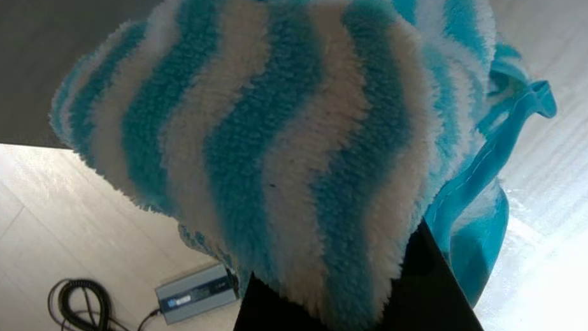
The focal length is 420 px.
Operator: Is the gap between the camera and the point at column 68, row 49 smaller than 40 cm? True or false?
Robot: True.
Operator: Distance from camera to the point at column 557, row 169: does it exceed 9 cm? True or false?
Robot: True.
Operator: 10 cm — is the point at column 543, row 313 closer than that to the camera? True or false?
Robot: False.
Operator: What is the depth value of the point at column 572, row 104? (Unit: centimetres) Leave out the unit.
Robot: 23.1
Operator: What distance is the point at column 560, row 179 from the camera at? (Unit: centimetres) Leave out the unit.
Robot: 23.2
